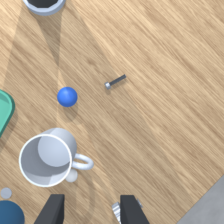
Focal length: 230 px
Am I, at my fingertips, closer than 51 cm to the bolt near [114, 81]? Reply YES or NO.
YES
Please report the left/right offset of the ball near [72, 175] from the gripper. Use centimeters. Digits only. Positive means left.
+4.0
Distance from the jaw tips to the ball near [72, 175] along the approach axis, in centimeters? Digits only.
29.4
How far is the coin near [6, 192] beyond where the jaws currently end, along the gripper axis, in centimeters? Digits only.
31.6
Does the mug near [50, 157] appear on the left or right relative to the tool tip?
left
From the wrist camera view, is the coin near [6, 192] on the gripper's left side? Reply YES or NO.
YES
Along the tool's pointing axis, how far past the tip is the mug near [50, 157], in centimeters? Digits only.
31.6
